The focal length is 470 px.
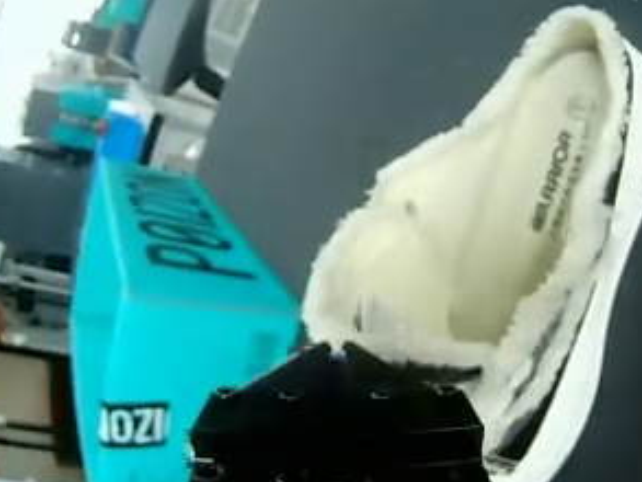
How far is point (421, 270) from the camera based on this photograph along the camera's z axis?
18.1cm

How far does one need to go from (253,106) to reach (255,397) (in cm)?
54.1

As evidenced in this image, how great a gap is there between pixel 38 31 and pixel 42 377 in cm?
357.8

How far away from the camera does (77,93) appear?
5.548 feet

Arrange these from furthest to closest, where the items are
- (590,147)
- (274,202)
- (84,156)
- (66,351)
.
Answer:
(66,351), (84,156), (274,202), (590,147)

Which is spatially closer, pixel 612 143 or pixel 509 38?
pixel 612 143

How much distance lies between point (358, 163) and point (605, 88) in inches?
8.71

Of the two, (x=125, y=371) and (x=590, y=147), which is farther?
(x=125, y=371)

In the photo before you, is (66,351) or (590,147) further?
(66,351)

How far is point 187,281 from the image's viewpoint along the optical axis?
0.37 meters

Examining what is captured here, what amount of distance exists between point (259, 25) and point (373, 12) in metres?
0.30

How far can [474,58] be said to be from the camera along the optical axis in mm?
285

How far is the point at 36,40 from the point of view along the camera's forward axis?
405.7 centimetres

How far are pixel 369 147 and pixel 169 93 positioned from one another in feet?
3.38

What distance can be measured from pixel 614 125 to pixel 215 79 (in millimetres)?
1274

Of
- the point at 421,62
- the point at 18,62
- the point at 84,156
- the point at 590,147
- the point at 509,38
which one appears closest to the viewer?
the point at 590,147

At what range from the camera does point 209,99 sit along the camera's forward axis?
1.35 meters

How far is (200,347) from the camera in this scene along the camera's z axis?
0.36 metres

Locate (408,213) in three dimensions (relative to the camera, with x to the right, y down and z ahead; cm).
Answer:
(3.6, -1.1, 18.7)

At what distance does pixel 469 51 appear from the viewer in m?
0.29

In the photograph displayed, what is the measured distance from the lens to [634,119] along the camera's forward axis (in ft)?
0.50

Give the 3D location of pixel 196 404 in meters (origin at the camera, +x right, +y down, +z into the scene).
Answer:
(-0.109, 0.146, 0.382)

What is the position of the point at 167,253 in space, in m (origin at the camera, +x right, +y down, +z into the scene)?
(-0.137, 0.013, 0.401)
